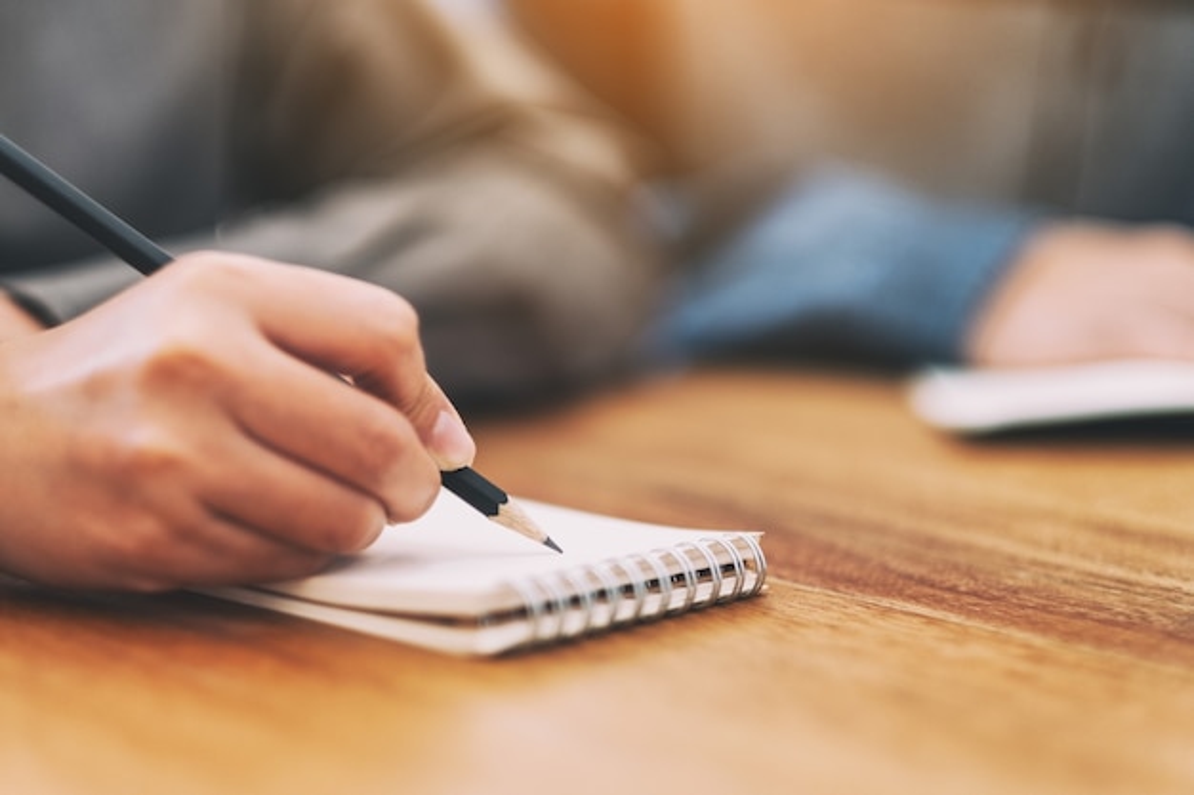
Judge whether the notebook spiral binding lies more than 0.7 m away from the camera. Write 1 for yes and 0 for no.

0

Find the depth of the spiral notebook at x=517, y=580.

0.417 m

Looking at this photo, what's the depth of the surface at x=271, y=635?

0.429 m

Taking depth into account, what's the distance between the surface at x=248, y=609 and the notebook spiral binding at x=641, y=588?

0.091 m

